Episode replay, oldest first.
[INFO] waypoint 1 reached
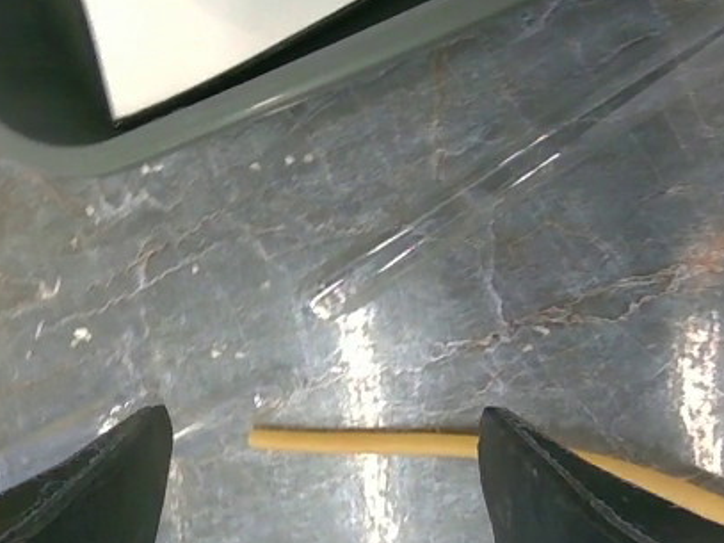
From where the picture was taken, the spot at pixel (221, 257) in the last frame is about 25.6 centimeters away.
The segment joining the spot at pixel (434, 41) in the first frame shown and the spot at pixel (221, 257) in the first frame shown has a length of 12.5 centimeters.
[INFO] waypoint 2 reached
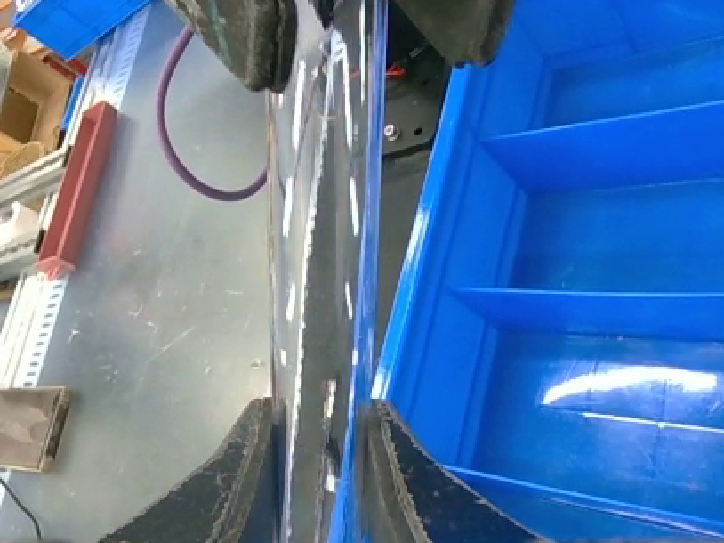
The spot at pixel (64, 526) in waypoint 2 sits 55.6 centimeters from the camera.
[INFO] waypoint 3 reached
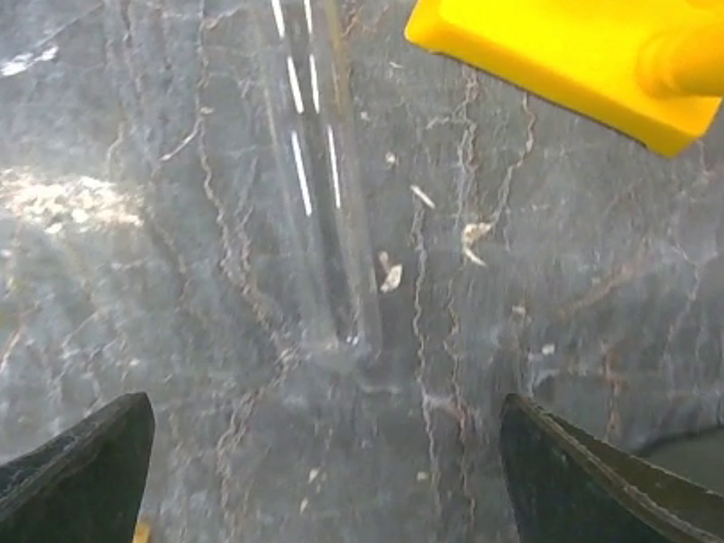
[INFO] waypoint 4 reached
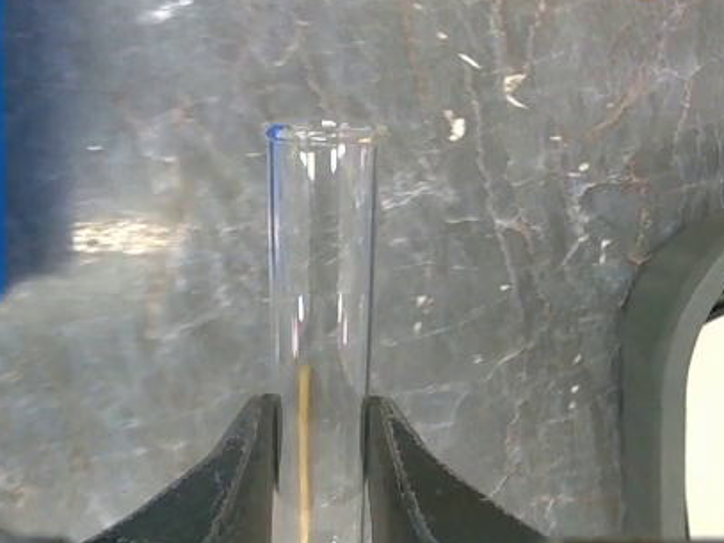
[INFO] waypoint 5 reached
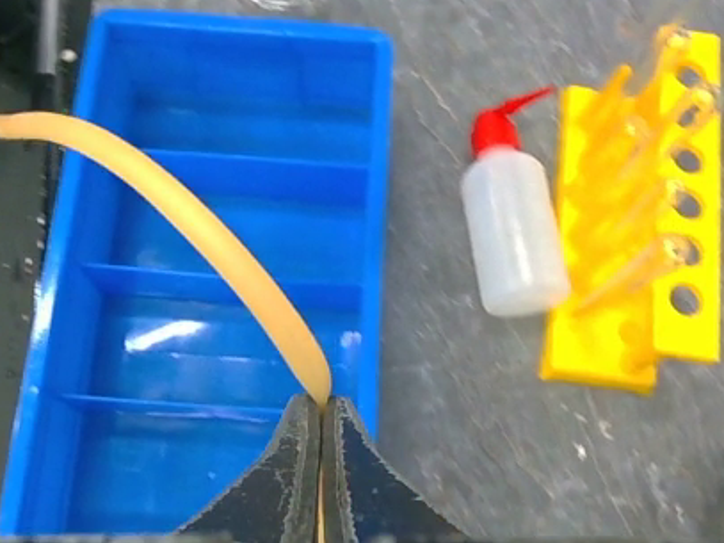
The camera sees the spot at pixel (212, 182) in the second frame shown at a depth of 62.3 centimeters.
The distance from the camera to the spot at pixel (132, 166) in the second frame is 73.4 centimeters.
